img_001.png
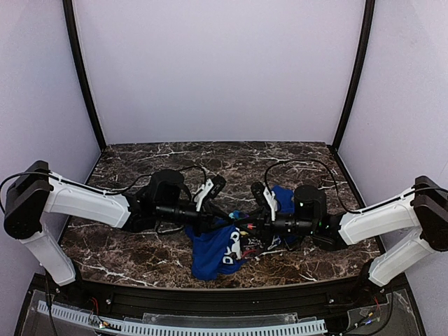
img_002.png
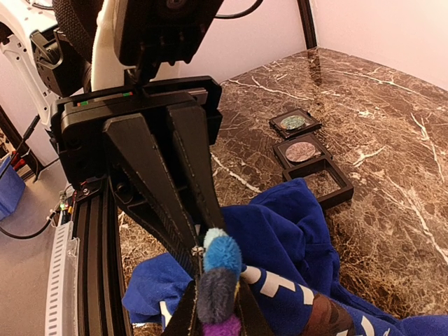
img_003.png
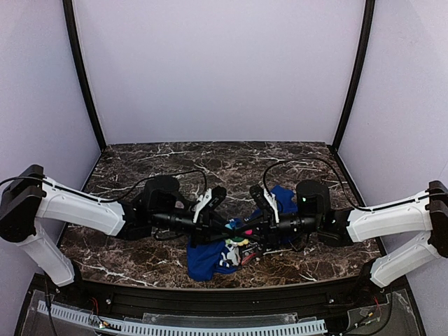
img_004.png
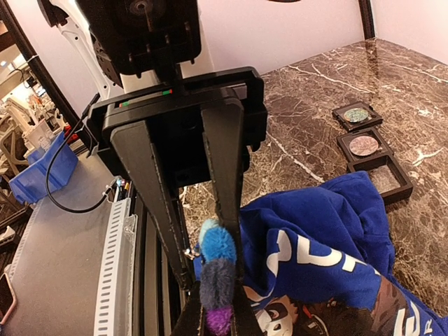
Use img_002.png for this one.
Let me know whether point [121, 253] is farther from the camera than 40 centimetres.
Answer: no
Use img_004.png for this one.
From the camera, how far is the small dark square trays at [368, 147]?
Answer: 29.7 centimetres
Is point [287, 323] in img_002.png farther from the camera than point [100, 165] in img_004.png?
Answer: no
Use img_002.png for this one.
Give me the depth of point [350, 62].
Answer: 54.7 centimetres
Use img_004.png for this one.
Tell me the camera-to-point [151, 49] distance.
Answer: 7.7 centimetres
